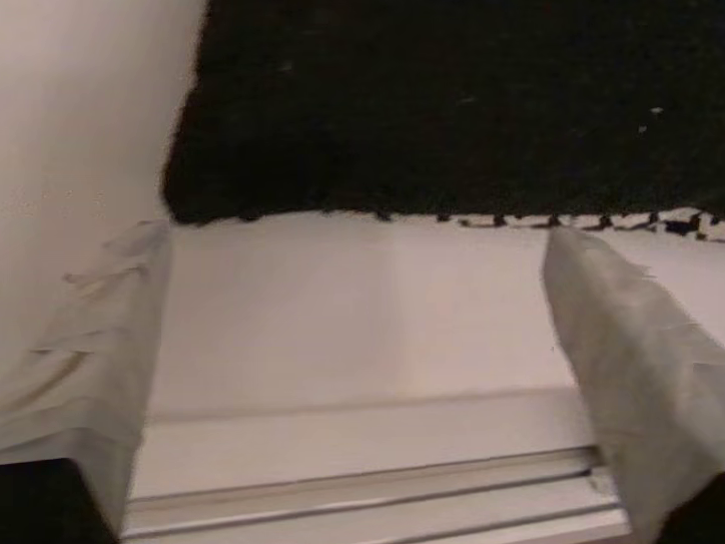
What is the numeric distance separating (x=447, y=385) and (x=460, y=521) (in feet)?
1.85

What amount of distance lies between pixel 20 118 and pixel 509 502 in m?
0.71

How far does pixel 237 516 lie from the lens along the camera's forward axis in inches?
24.83

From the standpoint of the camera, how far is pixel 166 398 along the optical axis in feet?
0.62

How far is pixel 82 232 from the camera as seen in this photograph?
19.9 cm

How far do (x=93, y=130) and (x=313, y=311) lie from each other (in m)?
0.10

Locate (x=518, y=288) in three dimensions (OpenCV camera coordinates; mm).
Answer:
(60, 6, 262)

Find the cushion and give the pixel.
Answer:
[557, 48]

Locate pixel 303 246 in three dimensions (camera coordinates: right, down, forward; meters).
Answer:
(-0.021, -0.009, 0.230)

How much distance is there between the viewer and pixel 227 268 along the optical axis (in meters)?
0.21

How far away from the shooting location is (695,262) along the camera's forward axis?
1.051ft

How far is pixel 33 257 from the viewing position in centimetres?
19.0

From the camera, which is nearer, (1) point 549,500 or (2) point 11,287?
(2) point 11,287

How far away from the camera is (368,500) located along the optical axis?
0.70m

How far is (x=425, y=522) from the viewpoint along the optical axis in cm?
71.6

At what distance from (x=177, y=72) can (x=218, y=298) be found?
91mm

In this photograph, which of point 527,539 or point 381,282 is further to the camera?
point 527,539
